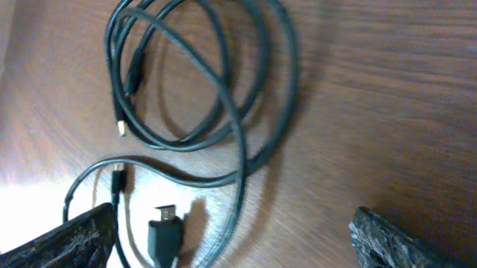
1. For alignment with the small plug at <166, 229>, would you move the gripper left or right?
left
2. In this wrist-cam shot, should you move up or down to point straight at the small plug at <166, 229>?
down
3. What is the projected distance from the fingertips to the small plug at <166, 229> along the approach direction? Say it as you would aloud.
four centimetres
